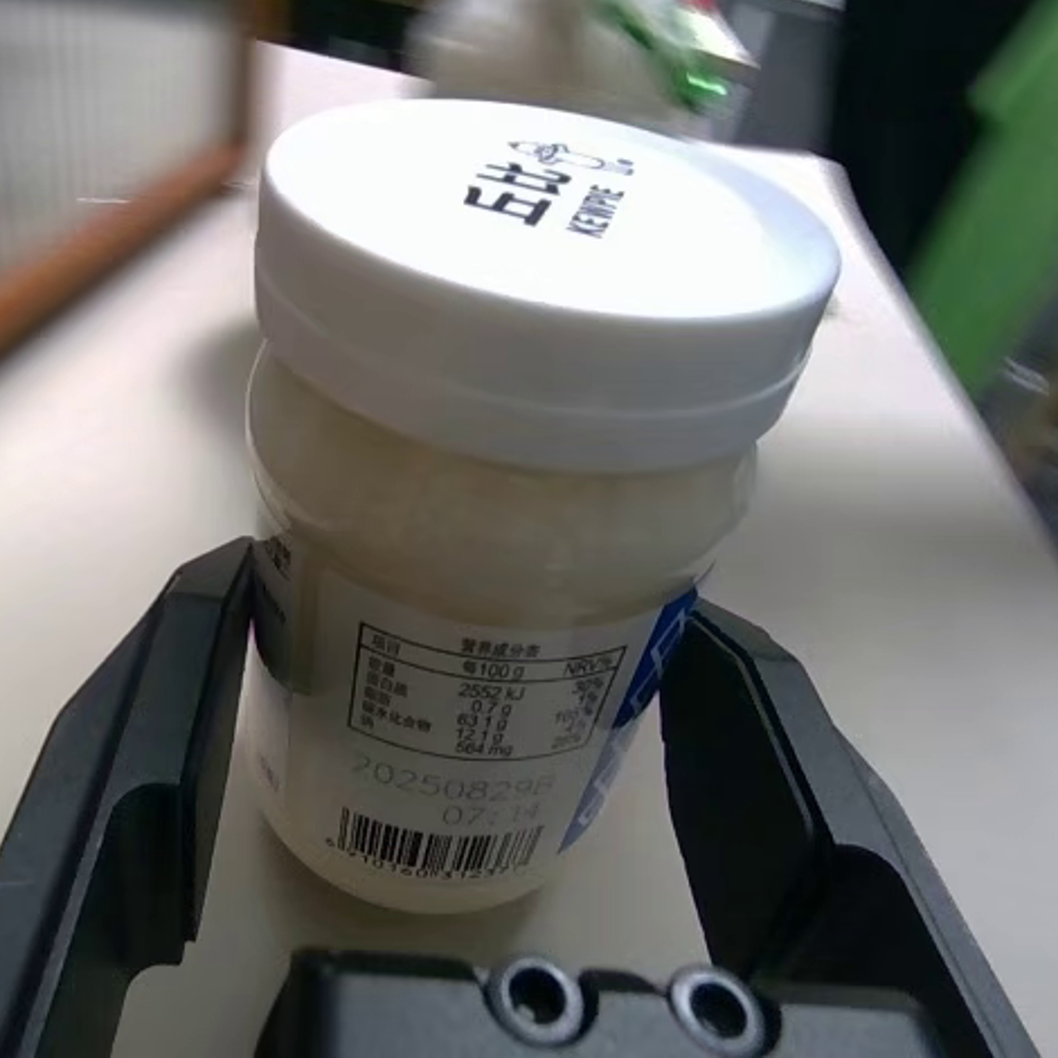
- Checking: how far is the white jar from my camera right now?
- The depth of the white jar is 0.065 metres.
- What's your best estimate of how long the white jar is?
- In the real world, the longest dimension of the white jar is about 0.098 metres.
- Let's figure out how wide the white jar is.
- Width-wise, the white jar comes in at 0.045 metres.
